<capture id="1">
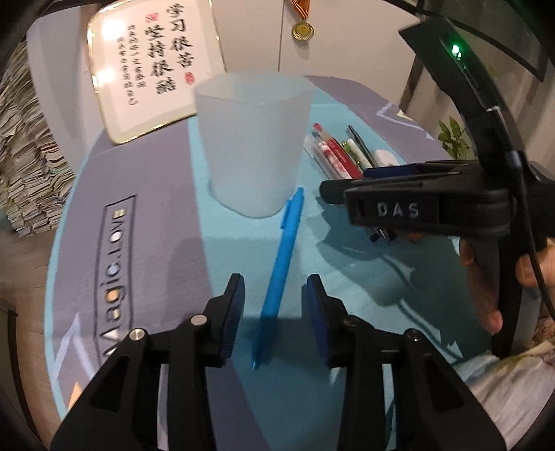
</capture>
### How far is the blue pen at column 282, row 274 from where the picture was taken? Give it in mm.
about 133 millimetres

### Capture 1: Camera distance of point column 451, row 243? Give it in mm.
about 164 millimetres

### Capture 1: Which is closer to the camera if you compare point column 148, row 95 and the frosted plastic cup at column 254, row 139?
the frosted plastic cup at column 254, row 139

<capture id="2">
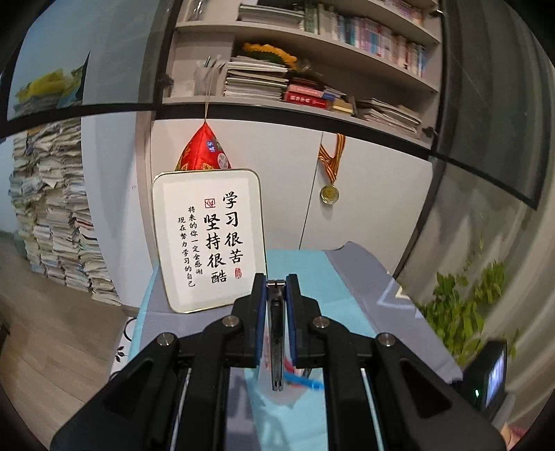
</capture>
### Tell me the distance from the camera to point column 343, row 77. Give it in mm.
about 719 millimetres

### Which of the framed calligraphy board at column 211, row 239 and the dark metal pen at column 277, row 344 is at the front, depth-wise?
the dark metal pen

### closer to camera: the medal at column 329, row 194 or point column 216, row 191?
point column 216, row 191

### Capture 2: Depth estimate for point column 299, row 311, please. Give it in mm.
about 88 millimetres

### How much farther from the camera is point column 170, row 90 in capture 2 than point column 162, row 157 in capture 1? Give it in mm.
297 millimetres

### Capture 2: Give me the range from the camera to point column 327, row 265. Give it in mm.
about 519 millimetres

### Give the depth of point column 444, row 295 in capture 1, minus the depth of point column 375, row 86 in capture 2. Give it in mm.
-614 millimetres

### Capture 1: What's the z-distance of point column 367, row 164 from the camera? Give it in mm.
about 207 millimetres

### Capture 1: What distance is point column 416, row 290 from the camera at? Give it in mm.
about 137 millimetres

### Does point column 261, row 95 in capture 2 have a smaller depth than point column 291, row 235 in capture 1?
no

